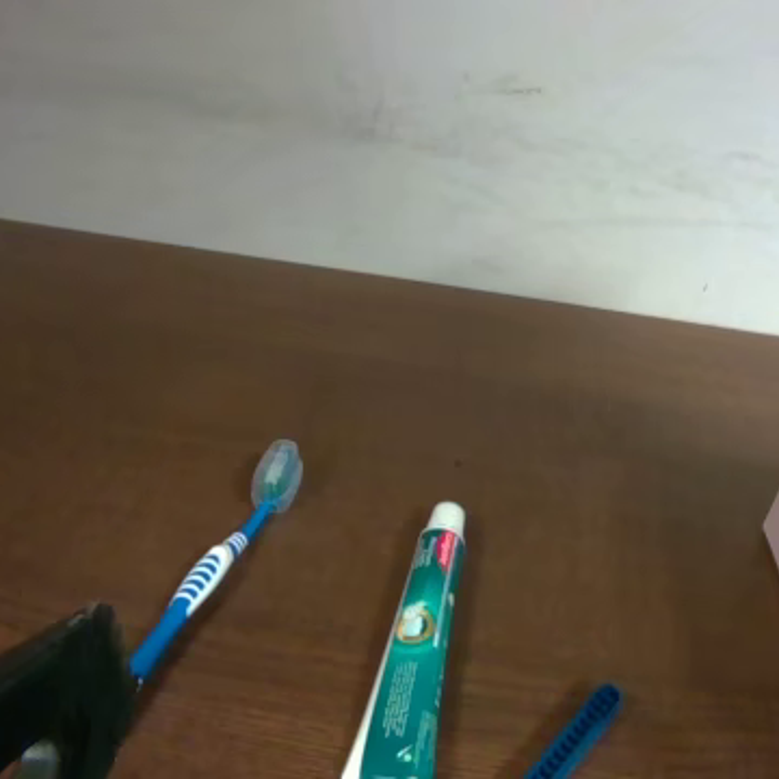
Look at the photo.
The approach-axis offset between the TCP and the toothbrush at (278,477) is 223 mm.
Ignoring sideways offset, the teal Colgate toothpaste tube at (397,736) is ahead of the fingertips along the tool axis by 96 mm.
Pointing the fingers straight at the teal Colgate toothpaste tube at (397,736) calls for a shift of 26 mm left and 144 mm down.
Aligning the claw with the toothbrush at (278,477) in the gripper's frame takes 97 mm left and 119 mm down.
